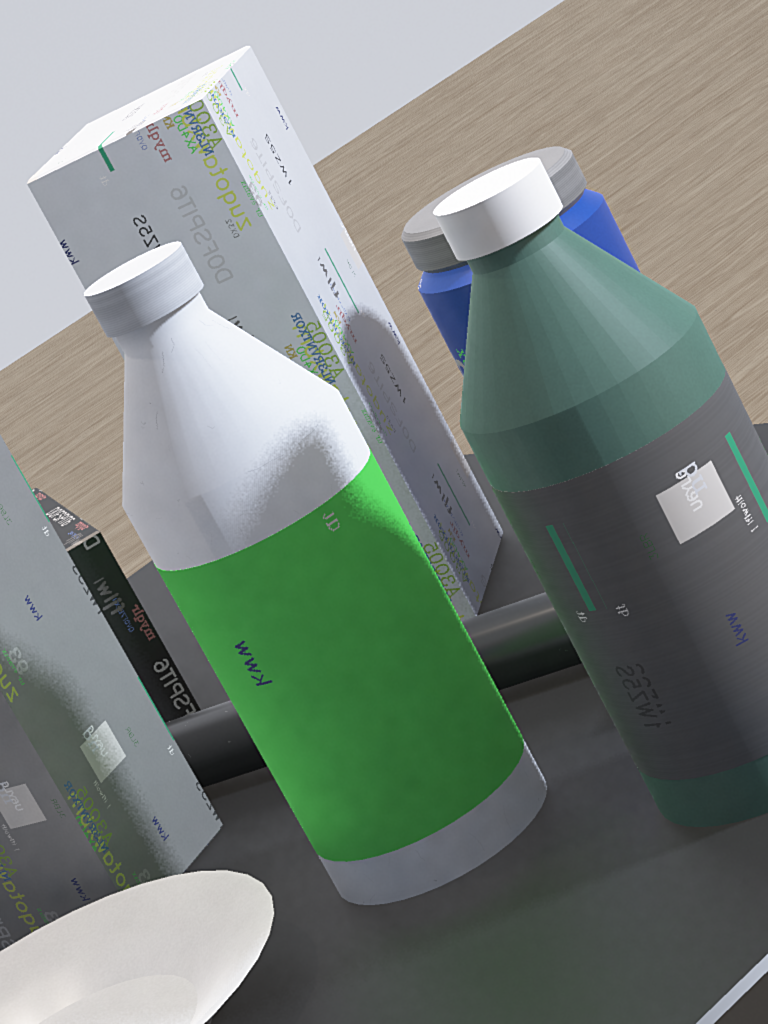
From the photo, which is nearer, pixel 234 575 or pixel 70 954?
pixel 234 575

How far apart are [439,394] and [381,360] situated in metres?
2.98

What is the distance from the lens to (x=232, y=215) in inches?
36.66

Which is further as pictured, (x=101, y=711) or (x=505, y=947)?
(x=101, y=711)

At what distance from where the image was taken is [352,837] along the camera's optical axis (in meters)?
0.78

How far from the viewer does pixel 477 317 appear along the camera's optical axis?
71.3cm

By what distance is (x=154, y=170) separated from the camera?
0.93m

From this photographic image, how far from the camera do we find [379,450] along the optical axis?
3.129ft

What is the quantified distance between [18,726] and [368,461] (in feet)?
0.49

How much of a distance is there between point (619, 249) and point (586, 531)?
23.9 centimetres

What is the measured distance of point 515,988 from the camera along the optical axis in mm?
705

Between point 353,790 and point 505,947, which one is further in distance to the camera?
point 353,790

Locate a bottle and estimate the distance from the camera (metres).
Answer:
[310,595], 0.759 metres

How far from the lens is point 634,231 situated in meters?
4.28

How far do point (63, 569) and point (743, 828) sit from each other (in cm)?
25.2

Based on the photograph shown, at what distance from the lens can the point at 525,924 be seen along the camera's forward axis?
73.6 cm

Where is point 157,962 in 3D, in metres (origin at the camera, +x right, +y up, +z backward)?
(-0.066, -0.130, -0.816)

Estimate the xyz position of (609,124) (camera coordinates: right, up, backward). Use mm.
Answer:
(410, 705, -5127)
